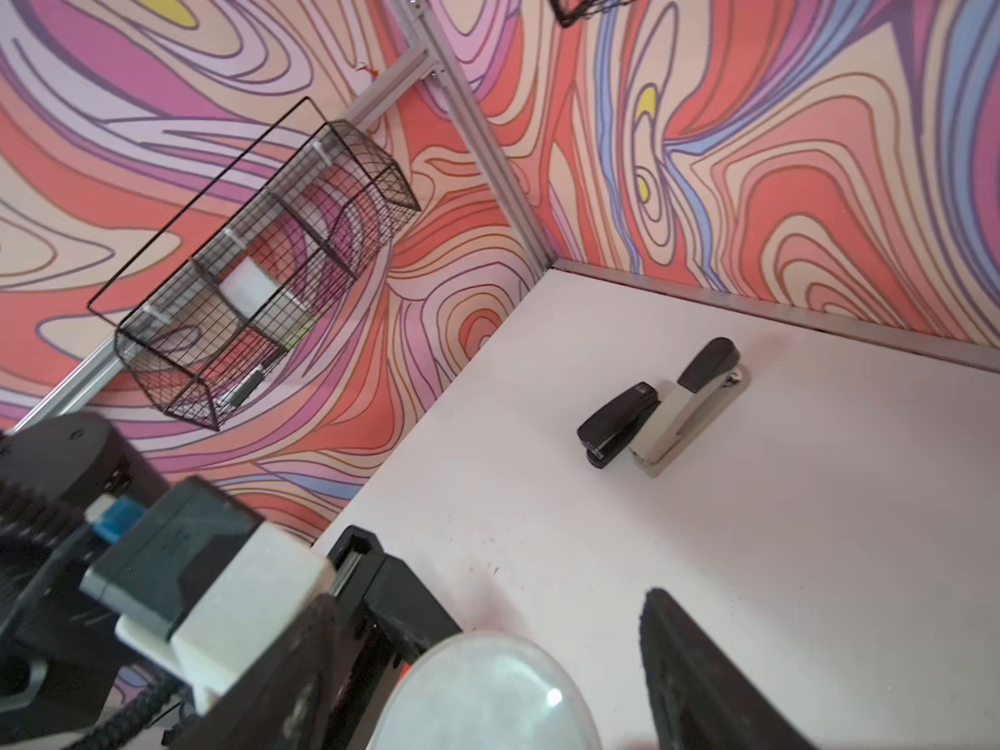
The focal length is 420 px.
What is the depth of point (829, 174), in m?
0.381
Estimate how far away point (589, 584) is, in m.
0.425
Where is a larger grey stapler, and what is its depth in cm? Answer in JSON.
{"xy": [711, 384], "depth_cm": 43.9}
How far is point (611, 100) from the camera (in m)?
0.493
